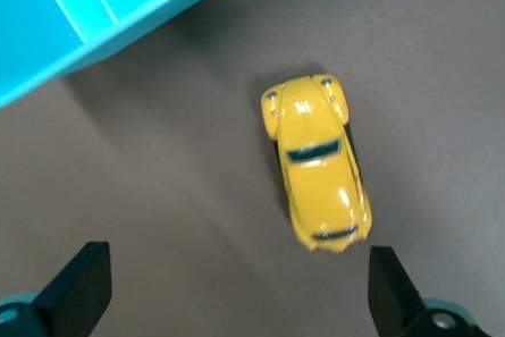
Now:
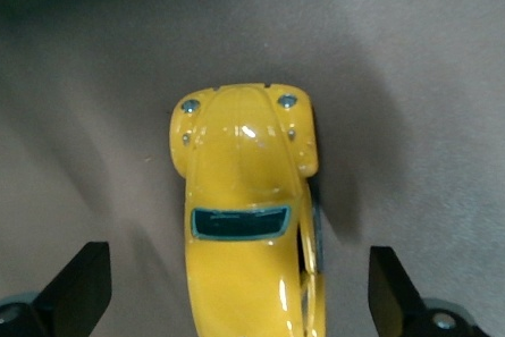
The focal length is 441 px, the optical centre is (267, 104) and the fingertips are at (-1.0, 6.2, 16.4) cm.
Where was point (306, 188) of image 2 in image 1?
[344, 131]
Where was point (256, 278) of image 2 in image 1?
[328, 179]
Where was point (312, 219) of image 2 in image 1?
[351, 148]
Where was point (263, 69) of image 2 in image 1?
[306, 69]
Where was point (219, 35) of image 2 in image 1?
[277, 53]
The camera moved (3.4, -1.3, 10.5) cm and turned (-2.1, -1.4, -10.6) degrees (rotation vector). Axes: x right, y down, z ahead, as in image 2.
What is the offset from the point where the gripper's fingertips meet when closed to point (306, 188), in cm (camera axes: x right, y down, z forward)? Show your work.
Match in image 1: (344, 131)
Lens distortion: small
Without the rotation = (344, 131) rotated by (2.1, 1.4, 10.6) degrees = (350, 130)
Disparity in y = 130 − 188 = -58 px
Pixels from centre = 130 − 104 = 26 px
Depth = (focal length × move down − pixels from centre × move ahead) ÷ disparity = (441 × (-1.3) − 26 × 10.5) ÷ (-58) = (-573.3 − 273) ÷ (-58) = -846.3 ÷ (-58) = 14.6 cm
Right of the camera = (x − centre x) × depth ÷ focal length = (306 − 267) × 14.6 ÷ 441 = 1.3 cm
Down from the camera = (y − centre y) × depth ÷ focal length = (188 − 104) × 14.6 ÷ 441 = 2.8 cm
From the fingertips = (right, down, depth) − fingertips = (1.3, 2.8, 14.6) − (-1.0, 6.2, 16.4) = (2.3, -3.4, -1.8) cm
Between the fingers? no
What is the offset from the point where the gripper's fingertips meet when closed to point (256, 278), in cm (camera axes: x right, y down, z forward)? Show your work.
Match in image 1: (328, 179)
Lens distortion: small
Without the rotation = (328, 179) rotated by (2.1, 1.4, 10.6) degrees = (325, 174)
Disparity in y = 174 − 278 = -104 px
Pixels from centre = 174 − 104 = 70 px
Depth = (focal length × move down − pixels from centre × move ahead) ÷ disparity = (441 × (-1.3) − 70 × 10.5) ÷ (-104) = (-573.3 − 735) ÷ (-104) = -1308.3 ÷ (-104) = 12.6 cm
Right of the camera = (x − centre x) × depth ÷ focal length = (256 − 267) × 12.6 ÷ 441 = -0.3 cm
Down from the camera = (y − centre y) × depth ÷ focal length = (278 − 104) × 12.6 ÷ 441 = 5.0 cm
From the fingertips = (right, down, depth) − fingertips = (-0.3, 5.0, 12.6) − (-1.0, 6.2, 16.4) = (0.7, -1.2, -3.8) cm
Between the fingers? maybe
